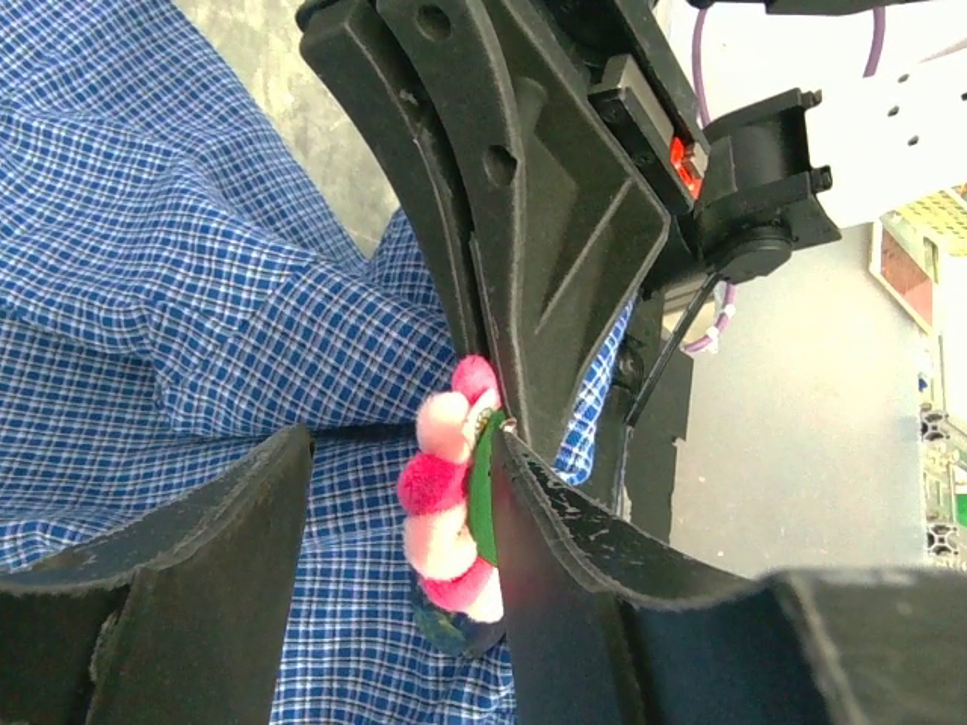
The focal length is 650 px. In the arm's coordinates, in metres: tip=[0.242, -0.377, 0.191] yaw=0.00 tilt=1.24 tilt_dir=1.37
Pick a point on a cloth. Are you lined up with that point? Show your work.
Cloth: at (91, 301)
Going straight down, the gripper lands at: (215, 498)
Offset right in the picture ≈ -0.064 m
Offset up in the picture ≈ 0.061 m
Picture right, in the arm's axes = (cos(yaw), sin(yaw)) = (cos(0.00), sin(0.00)) = (1.000, 0.000)
Picture up, in the arm's axes = (-sin(yaw), cos(yaw)) = (0.000, 1.000)
Move = offset right * picture right + offset up * picture up = -0.064 * (1.000, 0.000) + 0.061 * (0.000, 1.000) = (-0.064, 0.061) m
New position = tip + move = (0.242, -0.377) + (-0.064, 0.061) = (0.178, -0.316) m
Length of the move = sqrt((-0.064)^2 + 0.061^2) = 0.088 m
Lined up (within 0.02 m)? 0.088 >= 0.02, so no
